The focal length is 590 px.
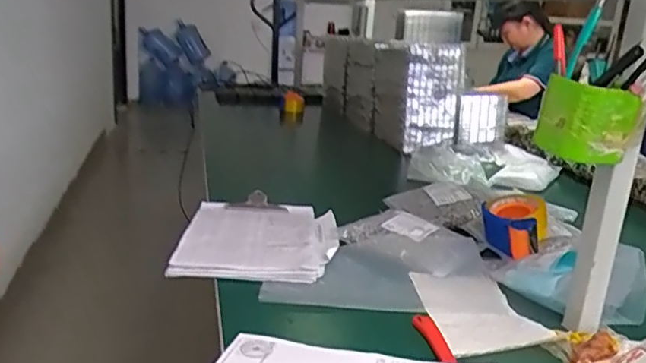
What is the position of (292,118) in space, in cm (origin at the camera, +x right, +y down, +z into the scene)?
(-12.4, -26.2, 244.6)

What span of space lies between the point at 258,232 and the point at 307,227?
86 millimetres

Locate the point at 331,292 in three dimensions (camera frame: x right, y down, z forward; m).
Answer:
(0.012, 0.157, 0.834)

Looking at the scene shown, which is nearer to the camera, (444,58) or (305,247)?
(305,247)

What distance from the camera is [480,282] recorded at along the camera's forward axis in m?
0.868

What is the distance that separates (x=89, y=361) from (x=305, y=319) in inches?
46.85

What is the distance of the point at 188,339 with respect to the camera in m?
1.601

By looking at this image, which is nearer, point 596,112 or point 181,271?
point 596,112

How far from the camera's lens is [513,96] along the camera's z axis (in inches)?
80.83

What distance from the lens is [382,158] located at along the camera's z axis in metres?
1.900

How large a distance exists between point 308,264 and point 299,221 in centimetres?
18.2

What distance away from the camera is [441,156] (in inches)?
66.32

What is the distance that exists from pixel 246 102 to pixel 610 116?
2.033 m

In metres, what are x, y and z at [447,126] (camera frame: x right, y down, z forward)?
(0.380, -0.169, 1.816)

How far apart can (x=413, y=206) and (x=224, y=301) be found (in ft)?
1.638

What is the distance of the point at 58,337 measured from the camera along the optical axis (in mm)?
1747

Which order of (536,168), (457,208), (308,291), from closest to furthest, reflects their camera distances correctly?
(308,291), (457,208), (536,168)

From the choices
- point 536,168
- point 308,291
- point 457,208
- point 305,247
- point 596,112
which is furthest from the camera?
point 536,168

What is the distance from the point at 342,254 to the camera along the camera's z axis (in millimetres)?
935

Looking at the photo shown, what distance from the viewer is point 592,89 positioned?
2.037 feet

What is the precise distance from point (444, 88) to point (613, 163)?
1.154 m

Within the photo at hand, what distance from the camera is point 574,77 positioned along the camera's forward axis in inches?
25.39

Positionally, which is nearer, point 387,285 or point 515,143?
point 387,285
